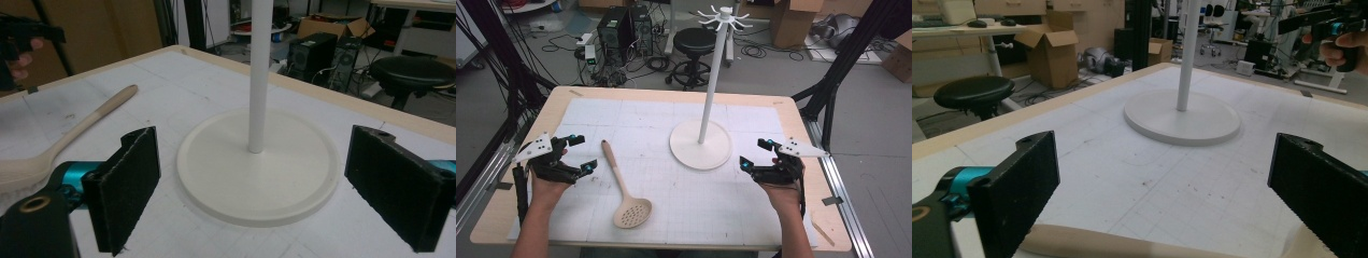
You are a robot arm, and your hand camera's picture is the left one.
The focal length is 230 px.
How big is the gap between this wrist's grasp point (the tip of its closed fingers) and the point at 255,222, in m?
0.142

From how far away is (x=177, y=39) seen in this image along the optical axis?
1953mm

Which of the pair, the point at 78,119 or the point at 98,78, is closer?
the point at 78,119

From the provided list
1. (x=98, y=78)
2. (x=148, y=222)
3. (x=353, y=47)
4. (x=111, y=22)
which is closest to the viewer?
(x=148, y=222)

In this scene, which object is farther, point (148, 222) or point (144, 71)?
point (144, 71)

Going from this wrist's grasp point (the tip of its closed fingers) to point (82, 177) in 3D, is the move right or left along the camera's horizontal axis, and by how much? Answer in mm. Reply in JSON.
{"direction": "left", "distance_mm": 51}

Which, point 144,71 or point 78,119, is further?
point 144,71

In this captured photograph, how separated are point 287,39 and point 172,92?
285.1cm

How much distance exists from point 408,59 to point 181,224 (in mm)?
1291

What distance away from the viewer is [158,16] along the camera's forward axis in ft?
6.783

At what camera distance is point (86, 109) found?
0.444 m

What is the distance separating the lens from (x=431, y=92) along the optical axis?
5.905 ft

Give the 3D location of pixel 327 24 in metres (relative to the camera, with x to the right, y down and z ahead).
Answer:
(0.980, -1.029, 2.288)

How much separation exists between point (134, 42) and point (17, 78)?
1847 millimetres

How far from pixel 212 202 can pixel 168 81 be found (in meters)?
0.363

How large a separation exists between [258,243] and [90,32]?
79.95 inches

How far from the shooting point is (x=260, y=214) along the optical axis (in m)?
0.228

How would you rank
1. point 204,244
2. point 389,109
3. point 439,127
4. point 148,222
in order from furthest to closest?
point 389,109, point 439,127, point 148,222, point 204,244

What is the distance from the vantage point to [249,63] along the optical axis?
2420 millimetres

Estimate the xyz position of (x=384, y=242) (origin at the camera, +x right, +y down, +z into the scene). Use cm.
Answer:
(14.3, 10.4, 21.2)

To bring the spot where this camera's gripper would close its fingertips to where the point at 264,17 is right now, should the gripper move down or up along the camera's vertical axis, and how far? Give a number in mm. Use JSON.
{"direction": "up", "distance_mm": 107}

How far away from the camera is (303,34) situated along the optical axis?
2.561 meters

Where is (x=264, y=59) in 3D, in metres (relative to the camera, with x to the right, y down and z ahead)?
(0.037, -0.069, 0.234)

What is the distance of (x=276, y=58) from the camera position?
2.424 m

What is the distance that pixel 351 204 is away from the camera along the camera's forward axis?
0.804ft

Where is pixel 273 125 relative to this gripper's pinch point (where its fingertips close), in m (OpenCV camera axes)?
(0.059, -0.012, 0.235)

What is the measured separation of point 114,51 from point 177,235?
2.044 metres
